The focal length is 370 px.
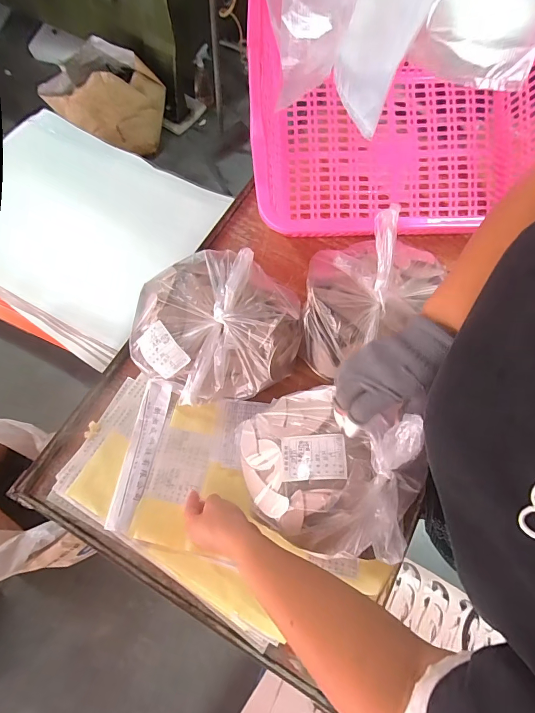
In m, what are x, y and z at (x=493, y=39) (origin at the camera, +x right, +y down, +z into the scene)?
(0.183, -0.257, 0.297)

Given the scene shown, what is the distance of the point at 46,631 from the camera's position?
1.035 meters

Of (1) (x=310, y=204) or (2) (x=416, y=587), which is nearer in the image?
(1) (x=310, y=204)

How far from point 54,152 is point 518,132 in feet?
4.233

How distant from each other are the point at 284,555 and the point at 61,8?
2.109 meters

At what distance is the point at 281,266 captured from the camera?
25.38 inches

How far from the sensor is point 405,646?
28.4 cm

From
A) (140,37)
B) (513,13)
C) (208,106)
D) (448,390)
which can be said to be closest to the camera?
(448,390)

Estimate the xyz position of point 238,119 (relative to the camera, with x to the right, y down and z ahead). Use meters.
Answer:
(-0.129, -1.040, 1.605)

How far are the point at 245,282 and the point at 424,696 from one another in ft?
1.433

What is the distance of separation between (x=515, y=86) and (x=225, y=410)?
1.534 ft

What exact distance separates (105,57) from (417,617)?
2.209 m

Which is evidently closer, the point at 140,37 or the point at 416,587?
the point at 416,587

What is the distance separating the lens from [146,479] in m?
0.509

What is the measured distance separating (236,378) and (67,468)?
0.884 ft

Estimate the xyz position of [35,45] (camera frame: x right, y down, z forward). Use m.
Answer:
(-1.098, -1.475, 1.731)

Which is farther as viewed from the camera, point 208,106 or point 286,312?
point 208,106

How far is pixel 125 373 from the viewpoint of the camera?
0.570 metres

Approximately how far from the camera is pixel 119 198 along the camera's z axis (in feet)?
3.833

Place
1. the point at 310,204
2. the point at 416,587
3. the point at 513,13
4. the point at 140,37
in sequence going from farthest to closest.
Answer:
the point at 140,37
the point at 416,587
the point at 310,204
the point at 513,13

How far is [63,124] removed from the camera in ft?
3.944

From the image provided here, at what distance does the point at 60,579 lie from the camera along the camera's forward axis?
108.7 centimetres

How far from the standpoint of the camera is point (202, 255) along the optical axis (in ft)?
1.748
